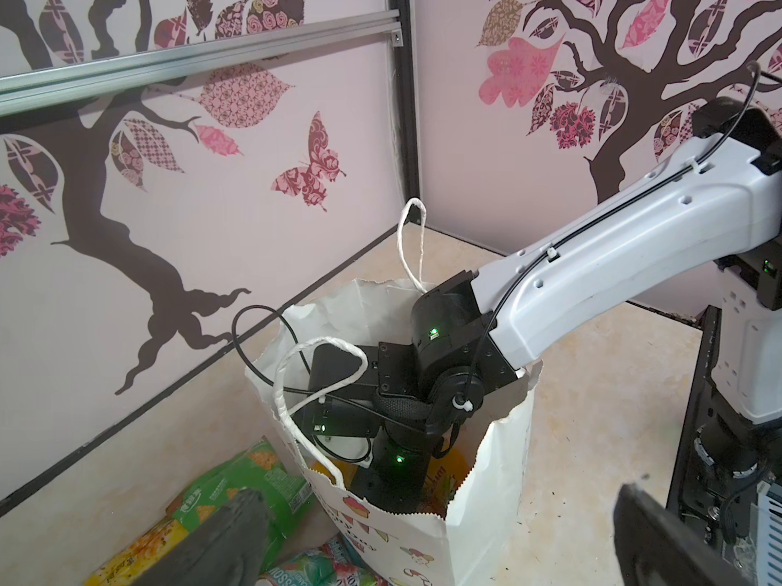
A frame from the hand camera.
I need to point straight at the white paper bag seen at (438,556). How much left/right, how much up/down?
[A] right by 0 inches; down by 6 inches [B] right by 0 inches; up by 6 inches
[A] right by 0 inches; down by 6 inches
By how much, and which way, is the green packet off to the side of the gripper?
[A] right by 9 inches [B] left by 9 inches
[B] left by 9 inches
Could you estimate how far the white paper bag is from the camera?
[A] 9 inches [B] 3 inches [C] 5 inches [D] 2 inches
[A] 9 inches
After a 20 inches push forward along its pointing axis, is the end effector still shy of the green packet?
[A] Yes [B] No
[B] No
